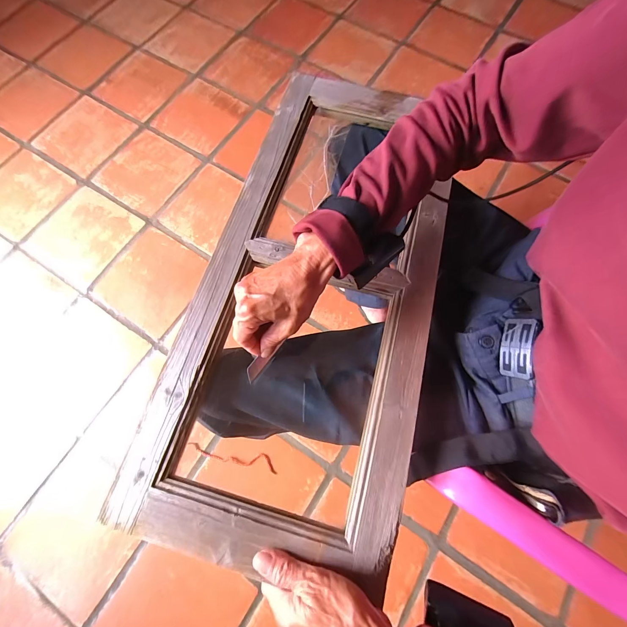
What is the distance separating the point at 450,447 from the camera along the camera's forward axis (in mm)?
333

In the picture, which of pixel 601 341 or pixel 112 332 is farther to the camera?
pixel 112 332

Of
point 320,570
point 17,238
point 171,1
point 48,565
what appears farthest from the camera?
point 171,1

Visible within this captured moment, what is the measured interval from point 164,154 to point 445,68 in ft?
4.093

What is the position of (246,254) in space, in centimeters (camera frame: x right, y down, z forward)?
(-9.0, -7.9, 39.4)

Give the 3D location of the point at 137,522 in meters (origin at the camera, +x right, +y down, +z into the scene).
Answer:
(-0.176, 0.209, 0.291)

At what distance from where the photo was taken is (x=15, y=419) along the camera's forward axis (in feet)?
2.711

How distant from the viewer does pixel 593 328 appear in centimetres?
23.6

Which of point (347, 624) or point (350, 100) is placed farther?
point (350, 100)

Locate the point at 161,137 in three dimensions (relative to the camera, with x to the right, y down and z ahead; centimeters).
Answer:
(-56.9, -66.1, 109.2)

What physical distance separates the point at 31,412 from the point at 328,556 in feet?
3.233

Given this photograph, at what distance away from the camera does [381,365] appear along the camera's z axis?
0.346 m

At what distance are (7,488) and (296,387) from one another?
96.5 cm

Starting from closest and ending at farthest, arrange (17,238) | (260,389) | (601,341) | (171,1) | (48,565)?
(601,341) < (260,389) < (48,565) < (17,238) < (171,1)

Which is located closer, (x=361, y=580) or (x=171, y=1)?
(x=361, y=580)

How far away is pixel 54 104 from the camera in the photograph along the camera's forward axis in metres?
1.111

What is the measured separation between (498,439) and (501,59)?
369 mm

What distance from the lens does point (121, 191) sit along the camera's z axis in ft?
3.342

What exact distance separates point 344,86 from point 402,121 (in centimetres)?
30.0

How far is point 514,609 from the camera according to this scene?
2.232 ft

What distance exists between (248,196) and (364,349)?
0.930 ft

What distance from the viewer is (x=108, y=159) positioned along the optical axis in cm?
105.5

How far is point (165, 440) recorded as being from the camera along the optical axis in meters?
0.317
